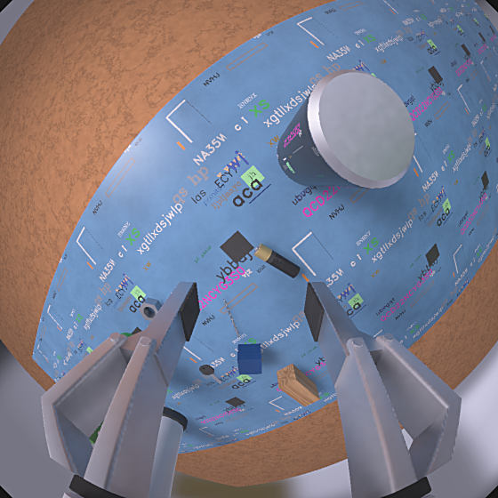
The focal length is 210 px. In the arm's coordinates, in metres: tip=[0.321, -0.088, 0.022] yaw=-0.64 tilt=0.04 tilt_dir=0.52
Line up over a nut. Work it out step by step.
Nut: pixel (147, 310)
Going straight down, the gripper lands at: (250, 250)
Error right in the picture ≈ -0.131 m
Error up in the picture ≈ -0.077 m
Picture right, in the arm's axes = (cos(yaw), sin(yaw)) = (cos(-0.64), sin(-0.64)) = (0.802, -0.597)
Picture up, in the arm's axes = (-sin(yaw), cos(yaw)) = (0.597, 0.802)
Move = error right * picture right + error up * picture up = -0.131 * (0.802, -0.597) + (-0.077) * (0.597, 0.802) = (-0.151, 0.016) m
Target = tip + move = (0.321, -0.088) + (-0.151, 0.016) = (0.170, -0.072) m
Distance to move = sqrt((-0.151)^2 + 0.016^2) = 0.152 m
Lined up already (within 0.02 m)? 0.152 >= 0.02, so no
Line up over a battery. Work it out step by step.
Battery: pixel (277, 261)
Going straight down, the gripper lands at: (250, 250)
Error right in the picture ≈ 0.026 m
Error up in the picture ≈ -0.007 m
Picture right, in the arm's axes = (cos(yaw), sin(yaw)) = (cos(-0.64), sin(-0.64)) = (0.802, -0.597)
Picture up, in the arm's axes = (-sin(yaw), cos(yaw)) = (0.597, 0.802)
Move = error right * picture right + error up * picture up = 0.026 * (0.802, -0.597) + (-0.007) * (0.597, 0.802) = (0.017, -0.021) m
Target = tip + move = (0.321, -0.088) + (0.017, -0.021) = (0.338, -0.109) m
Distance to move = sqrt(0.017^2 + (-0.021)^2) = 0.027 m
Lined up already (within 0.02 m)? 0.027 >= 0.02, so no
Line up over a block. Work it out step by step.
Block: pixel (249, 358)
Going straight down, the gripper lands at: (250, 250)
Error right in the picture ≈ -0.002 m
Error up in the picture ≈ -0.128 m
Picture right, in the arm's axes = (cos(yaw), sin(yaw)) = (cos(-0.64), sin(-0.64)) = (0.802, -0.597)
Picture up, in the arm's axes = (-sin(yaw), cos(yaw)) = (0.597, 0.802)
Move = error right * picture right + error up * picture up = -0.002 * (0.802, -0.597) + (-0.128) * (0.597, 0.802) = (-0.078, -0.101) m
Target = tip + move = (0.321, -0.088) + (-0.078, -0.101) = (0.243, -0.189) m
Distance to move = sqrt((-0.078)^2 + (-0.101)^2) = 0.128 m
Lined up already (within 0.02 m)? 0.128 >= 0.02, so no
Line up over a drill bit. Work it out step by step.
Drill bit: pixel (231, 318)
Going straight down, the gripper lands at: (250, 250)
Error right in the picture ≈ -0.023 m
Error up in the picture ≈ -0.085 m
Picture right, in the arm's axes = (cos(yaw), sin(yaw)) = (cos(-0.64), sin(-0.64)) = (0.802, -0.597)
Picture up, in the arm's axes = (-sin(yaw), cos(yaw)) = (0.597, 0.802)
Move = error right * picture right + error up * picture up = -0.023 * (0.802, -0.597) + (-0.085) * (0.597, 0.802) = (-0.069, -0.054) m
Target = tip + move = (0.321, -0.088) + (-0.069, -0.054) = (0.252, -0.142) m
Distance to move = sqrt((-0.069)^2 + (-0.054)^2) = 0.088 m
Lined up already (within 0.02 m)? 0.088 >= 0.02, so no
